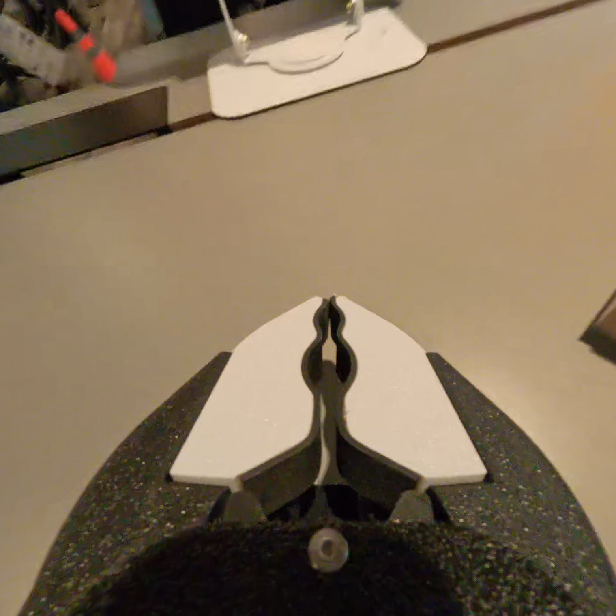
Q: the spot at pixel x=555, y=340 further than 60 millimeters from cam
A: yes
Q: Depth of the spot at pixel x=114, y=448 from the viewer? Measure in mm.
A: 179 millimeters
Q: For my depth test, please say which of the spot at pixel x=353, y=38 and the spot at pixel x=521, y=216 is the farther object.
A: the spot at pixel x=353, y=38
